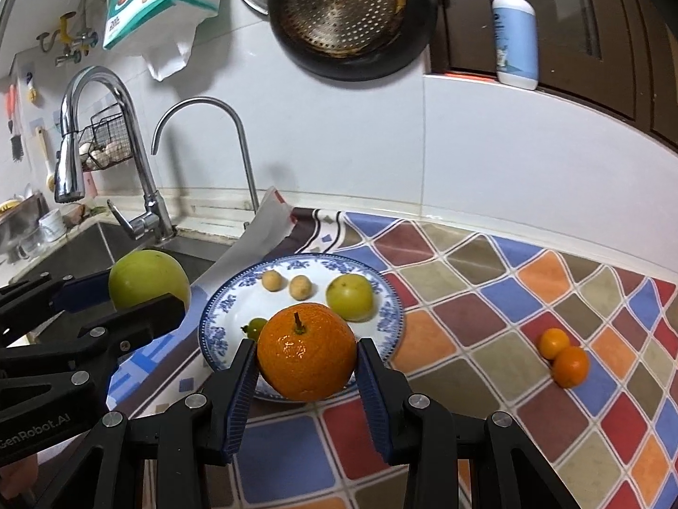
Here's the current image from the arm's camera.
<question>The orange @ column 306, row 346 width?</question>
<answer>Somewhere near 1.6 inches.</answer>
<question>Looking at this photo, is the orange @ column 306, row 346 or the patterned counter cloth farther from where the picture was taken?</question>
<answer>The patterned counter cloth, I'd say.</answer>
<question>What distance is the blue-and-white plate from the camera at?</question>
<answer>About 13.5 inches from the camera.</answer>
